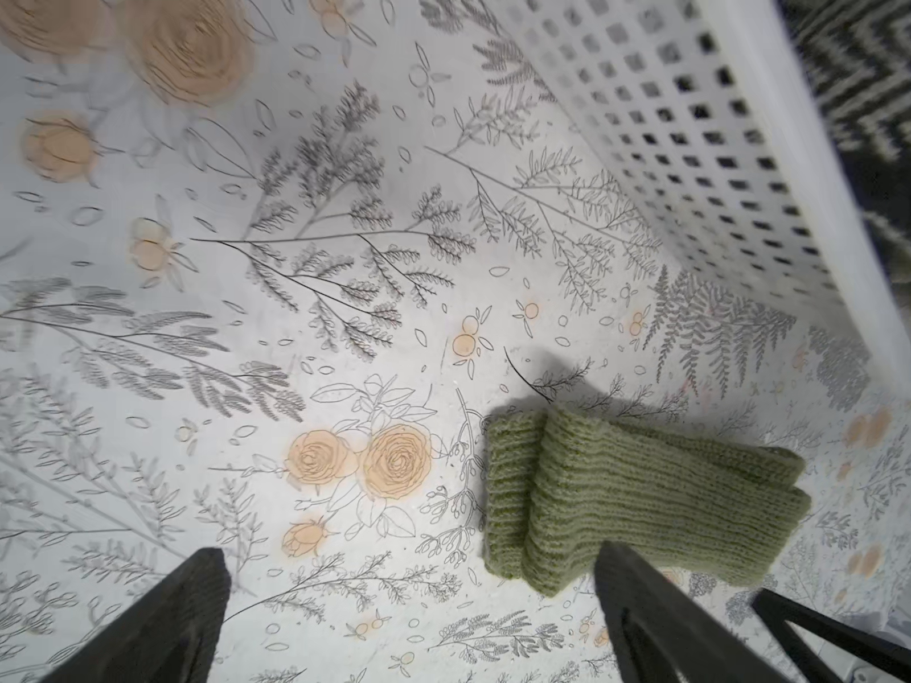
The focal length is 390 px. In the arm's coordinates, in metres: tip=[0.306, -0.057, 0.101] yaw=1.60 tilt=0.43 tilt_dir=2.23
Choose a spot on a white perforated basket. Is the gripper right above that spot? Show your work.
White perforated basket: pixel (677, 83)
Where the gripper would land: (335, 415)
Gap right in the image ≈ 0.095 m
Gap up in the image ≈ 0.116 m
Image right, in the arm's axes = (cos(yaw), sin(yaw)) = (cos(1.60), sin(1.60)) = (-0.029, 1.000)
Image up, in the arm's axes = (-sin(yaw), cos(yaw)) = (-1.000, -0.029)
Move = gap right · image right + gap up · image up = 0.095 · (-0.029, 1.000) + 0.116 · (-1.000, -0.029) = (-0.119, 0.092) m
Target = tip + move = (0.306, -0.057) + (-0.119, 0.092) = (0.187, 0.035) m
Distance to move = √((-0.119)² + 0.092²) = 0.150 m
Lined up (within 0.02 m)? 0.150 ≥ 0.02, so no
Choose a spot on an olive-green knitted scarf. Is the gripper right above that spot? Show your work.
Olive-green knitted scarf: pixel (586, 482)
Where the gripper would land: (335, 415)
Gap right in the image ≈ 0.122 m
Gap up in the image ≈ -0.040 m
Image right, in the arm's axes = (cos(yaw), sin(yaw)) = (cos(1.60), sin(1.60)) = (-0.029, 1.000)
Image up, in the arm's axes = (-sin(yaw), cos(yaw)) = (-1.000, -0.029)
Move = gap right · image right + gap up · image up = 0.122 · (-0.029, 1.000) + (-0.040) · (-1.000, -0.029) = (0.036, 0.123) m
Target = tip + move = (0.306, -0.057) + (0.036, 0.123) = (0.342, 0.066) m
Distance to move = √(0.036² + 0.123²) = 0.128 m
Lined up (within 0.02 m)? 0.128 ≥ 0.02, so no
